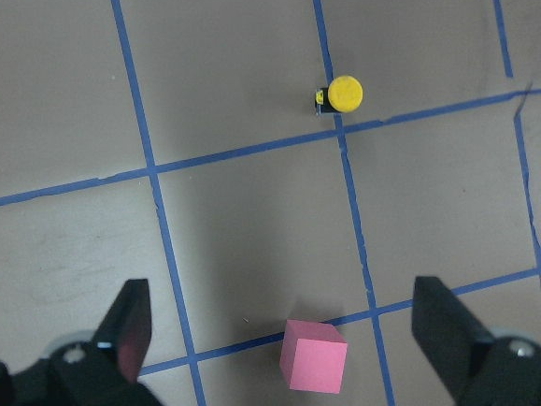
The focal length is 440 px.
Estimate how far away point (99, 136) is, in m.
0.511
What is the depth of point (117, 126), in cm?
51.3
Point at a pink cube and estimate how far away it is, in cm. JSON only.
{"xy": [313, 352], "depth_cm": 49.0}
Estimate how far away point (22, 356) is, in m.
0.509
